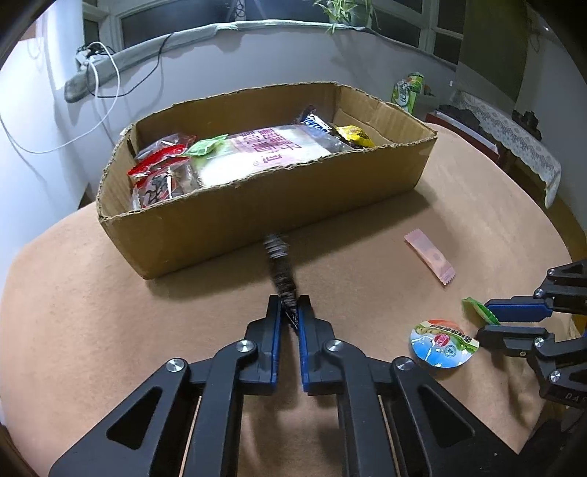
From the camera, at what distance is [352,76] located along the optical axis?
57.9 centimetres

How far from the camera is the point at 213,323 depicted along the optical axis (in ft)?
0.39

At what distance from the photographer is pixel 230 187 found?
0.10m

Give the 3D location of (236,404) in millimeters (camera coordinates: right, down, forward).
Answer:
(-16, 47, 53)

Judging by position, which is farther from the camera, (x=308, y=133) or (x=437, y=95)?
(x=437, y=95)

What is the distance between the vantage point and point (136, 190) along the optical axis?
5.75 inches

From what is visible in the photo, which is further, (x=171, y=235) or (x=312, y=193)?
(x=312, y=193)

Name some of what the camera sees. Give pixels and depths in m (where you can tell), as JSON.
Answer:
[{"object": "black snack packet", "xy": [280, 271]}, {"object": "cardboard box", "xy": [256, 217], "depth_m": 0.126}]

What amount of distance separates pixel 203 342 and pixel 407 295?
0.13 meters

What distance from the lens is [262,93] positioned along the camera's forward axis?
21.6cm

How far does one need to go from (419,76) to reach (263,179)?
0.94 m

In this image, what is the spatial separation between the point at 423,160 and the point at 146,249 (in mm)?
216

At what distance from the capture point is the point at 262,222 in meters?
0.13

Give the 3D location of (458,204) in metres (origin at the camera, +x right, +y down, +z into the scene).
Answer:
(0.182, -0.043, 0.191)

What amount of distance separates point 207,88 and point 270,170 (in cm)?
55.7

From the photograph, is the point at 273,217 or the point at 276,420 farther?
the point at 273,217

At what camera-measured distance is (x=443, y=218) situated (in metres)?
0.18

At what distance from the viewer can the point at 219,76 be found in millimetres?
448
